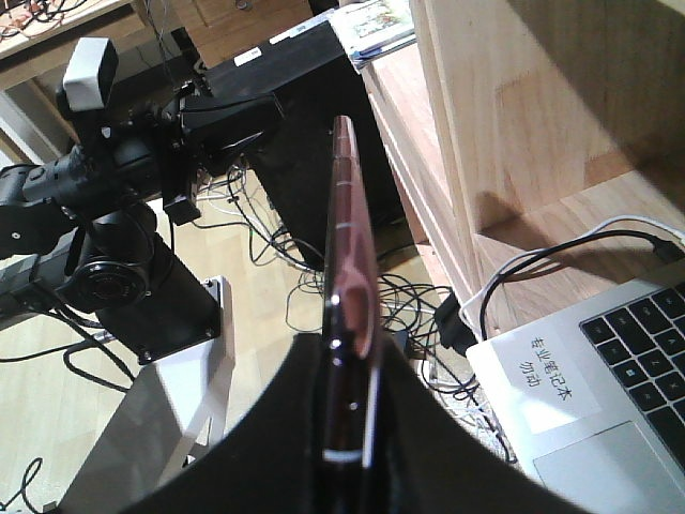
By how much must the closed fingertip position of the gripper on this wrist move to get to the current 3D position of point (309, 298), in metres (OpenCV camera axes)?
(-0.097, 0.136, 1.397)

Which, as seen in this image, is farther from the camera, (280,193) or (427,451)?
(280,193)

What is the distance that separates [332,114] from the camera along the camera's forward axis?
4.177ft

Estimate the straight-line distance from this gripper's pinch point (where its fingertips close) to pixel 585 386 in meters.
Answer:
0.32

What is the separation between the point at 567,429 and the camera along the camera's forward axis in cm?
36.5

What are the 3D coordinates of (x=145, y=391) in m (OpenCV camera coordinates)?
(-0.188, 0.143, 0.505)

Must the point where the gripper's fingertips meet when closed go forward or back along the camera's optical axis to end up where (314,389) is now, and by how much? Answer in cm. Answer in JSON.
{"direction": "back", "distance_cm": 2.7}

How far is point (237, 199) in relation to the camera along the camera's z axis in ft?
6.29

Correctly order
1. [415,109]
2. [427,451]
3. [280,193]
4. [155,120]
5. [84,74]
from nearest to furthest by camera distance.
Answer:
[427,451], [84,74], [155,120], [415,109], [280,193]

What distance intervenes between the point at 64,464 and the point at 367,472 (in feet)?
5.18

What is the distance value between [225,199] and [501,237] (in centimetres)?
156.1

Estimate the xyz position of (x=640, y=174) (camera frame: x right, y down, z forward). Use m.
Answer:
(0.273, -0.061, 0.492)

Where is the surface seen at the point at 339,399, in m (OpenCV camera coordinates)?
(-0.001, 0.027, 0.090)

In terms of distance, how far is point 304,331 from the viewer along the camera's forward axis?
143.9 cm

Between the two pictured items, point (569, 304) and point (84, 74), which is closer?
point (84, 74)

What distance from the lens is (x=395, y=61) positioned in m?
0.77

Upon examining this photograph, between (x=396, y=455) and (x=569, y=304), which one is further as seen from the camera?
(x=569, y=304)

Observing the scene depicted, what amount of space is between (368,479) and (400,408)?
1.3 cm

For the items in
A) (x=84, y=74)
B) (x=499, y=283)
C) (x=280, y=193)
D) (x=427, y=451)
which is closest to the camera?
(x=427, y=451)

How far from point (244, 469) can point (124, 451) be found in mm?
497

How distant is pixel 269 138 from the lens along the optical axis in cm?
42.5

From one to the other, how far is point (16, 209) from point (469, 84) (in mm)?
350

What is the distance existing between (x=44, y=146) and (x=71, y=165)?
203.6 cm

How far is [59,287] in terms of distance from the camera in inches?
17.19

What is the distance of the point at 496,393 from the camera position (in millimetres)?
395

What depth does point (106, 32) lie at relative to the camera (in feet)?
5.23

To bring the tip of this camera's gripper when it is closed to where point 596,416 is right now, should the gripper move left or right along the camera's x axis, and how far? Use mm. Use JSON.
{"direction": "right", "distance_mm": 172}
